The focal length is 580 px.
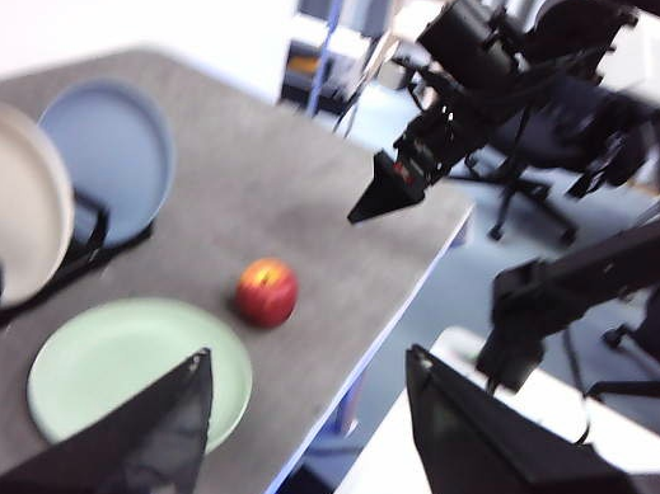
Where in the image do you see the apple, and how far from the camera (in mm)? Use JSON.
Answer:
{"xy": [266, 292], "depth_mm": 643}

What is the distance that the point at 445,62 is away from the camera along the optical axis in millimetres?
501

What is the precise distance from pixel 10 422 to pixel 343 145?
2.458 ft

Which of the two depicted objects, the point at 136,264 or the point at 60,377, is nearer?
the point at 60,377

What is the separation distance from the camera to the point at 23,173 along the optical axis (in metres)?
0.571

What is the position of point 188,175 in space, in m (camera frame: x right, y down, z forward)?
(-0.217, -0.110, 0.882)

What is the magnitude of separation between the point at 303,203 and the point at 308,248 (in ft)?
0.369

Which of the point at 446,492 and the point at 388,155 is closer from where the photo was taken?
the point at 446,492

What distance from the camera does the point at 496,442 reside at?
89 millimetres

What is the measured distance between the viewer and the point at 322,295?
29.14 inches

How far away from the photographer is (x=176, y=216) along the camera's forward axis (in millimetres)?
794

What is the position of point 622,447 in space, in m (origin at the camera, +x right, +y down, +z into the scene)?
(0.324, 0.223, 0.654)

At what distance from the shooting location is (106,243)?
67.7 cm

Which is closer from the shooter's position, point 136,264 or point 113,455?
point 113,455

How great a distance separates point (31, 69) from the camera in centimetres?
103.1

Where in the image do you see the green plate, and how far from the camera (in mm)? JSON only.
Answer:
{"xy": [137, 370], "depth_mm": 574}

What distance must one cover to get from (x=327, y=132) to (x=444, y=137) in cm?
59.9

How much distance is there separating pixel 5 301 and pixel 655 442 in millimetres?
722

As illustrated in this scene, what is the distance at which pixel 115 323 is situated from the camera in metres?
0.601
